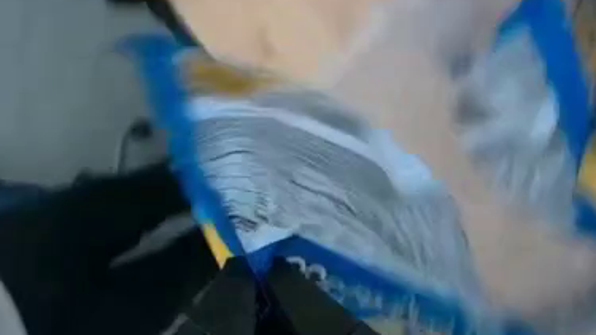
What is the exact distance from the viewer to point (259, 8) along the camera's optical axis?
16.79 inches

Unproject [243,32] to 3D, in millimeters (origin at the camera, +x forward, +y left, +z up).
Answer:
(438, 47, 114)

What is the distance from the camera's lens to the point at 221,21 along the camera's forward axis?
0.447 metres

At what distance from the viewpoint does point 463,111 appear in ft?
1.205

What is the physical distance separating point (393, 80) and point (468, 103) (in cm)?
5.3

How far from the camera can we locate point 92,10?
1670 millimetres

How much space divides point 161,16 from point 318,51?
0.167 meters

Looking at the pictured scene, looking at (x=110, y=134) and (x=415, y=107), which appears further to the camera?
(x=110, y=134)

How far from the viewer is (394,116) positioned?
1.282ft

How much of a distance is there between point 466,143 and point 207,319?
0.324 metres

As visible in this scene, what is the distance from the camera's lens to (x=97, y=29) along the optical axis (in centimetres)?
167.4

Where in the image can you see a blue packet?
[342, 202]

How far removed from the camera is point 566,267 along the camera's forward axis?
1.154 ft

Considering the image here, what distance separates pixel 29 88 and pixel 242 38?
1.805m

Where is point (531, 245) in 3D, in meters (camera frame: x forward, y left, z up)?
(0.360, -0.149, -0.051)

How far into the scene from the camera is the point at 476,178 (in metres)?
0.370
